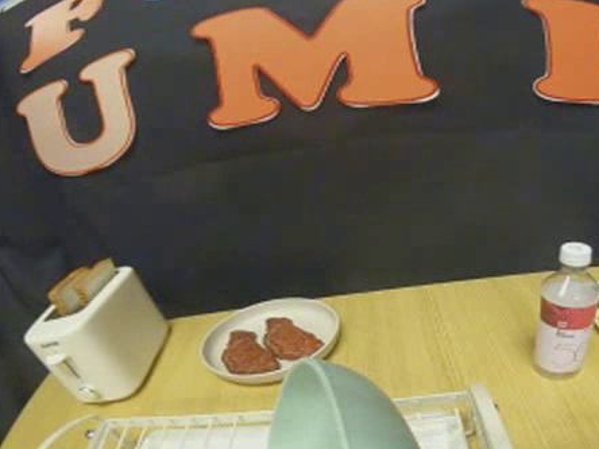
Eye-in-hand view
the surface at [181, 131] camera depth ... 0.649 m.
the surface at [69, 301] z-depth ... 0.548 m.
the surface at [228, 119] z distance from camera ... 0.631 m.
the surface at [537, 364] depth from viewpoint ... 0.403 m.
